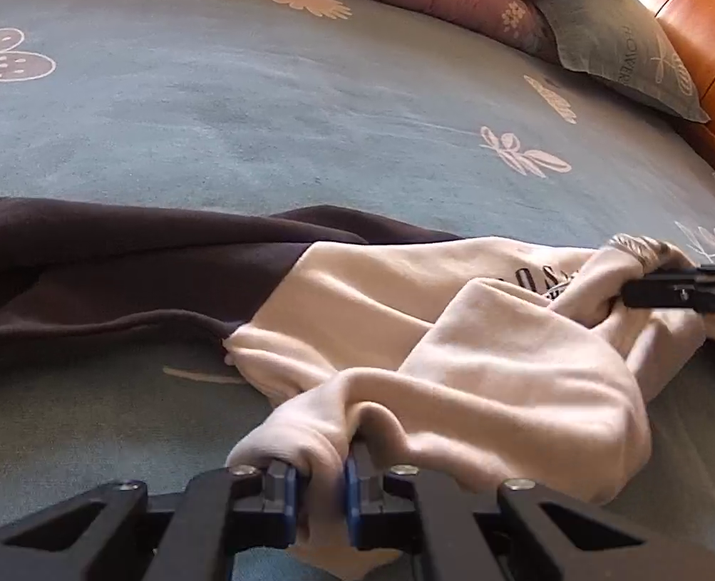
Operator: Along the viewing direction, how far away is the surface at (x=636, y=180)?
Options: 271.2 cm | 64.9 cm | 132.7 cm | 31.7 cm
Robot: 64.9 cm
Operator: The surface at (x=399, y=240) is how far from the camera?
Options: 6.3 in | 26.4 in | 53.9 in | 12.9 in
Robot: 12.9 in
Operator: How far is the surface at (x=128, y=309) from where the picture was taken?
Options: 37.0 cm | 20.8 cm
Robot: 20.8 cm
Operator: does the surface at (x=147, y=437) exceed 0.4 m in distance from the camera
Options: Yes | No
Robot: No
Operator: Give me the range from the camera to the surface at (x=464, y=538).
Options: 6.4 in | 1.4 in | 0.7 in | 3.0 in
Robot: 3.0 in
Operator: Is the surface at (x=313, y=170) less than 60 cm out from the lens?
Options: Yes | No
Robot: Yes
